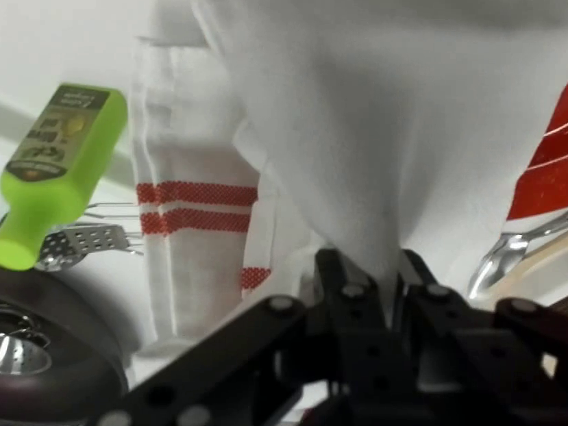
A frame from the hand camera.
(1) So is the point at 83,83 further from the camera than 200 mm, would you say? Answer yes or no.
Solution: yes
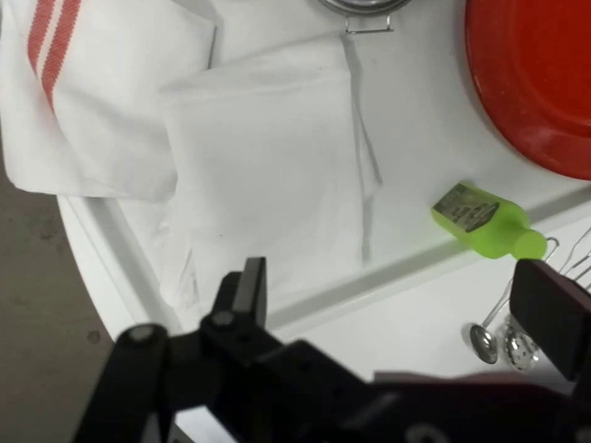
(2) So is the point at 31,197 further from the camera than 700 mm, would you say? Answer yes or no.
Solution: yes
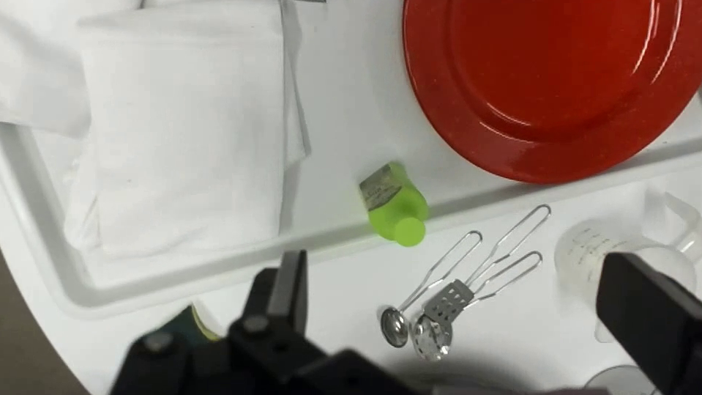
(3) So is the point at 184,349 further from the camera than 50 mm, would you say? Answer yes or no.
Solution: yes
